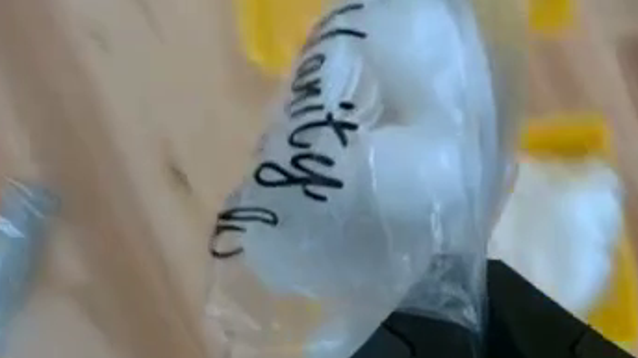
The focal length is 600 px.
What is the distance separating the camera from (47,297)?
30.6 centimetres

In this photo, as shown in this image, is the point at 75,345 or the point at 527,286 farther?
the point at 75,345

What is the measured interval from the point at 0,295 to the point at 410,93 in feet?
0.860

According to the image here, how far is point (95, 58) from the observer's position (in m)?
0.313

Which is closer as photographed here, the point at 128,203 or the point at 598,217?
the point at 598,217

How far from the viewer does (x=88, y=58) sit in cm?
31.3

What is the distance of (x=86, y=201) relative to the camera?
12.19 inches

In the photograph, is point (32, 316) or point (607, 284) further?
point (32, 316)

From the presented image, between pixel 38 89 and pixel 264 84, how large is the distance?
4.18 inches

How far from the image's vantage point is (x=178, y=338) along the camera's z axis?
0.310m

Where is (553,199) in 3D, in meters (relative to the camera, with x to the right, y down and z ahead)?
(0.103, 0.009, 0.254)

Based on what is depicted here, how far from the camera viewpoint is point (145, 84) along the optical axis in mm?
314

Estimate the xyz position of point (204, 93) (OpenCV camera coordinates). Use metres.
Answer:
(-0.056, -0.043, 0.316)

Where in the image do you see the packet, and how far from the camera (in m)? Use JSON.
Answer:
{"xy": [355, 180], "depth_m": 0.106}

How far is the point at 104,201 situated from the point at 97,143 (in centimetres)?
2.8

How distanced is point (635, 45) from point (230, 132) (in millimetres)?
237

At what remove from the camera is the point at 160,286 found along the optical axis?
0.310m

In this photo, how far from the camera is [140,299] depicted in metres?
0.309
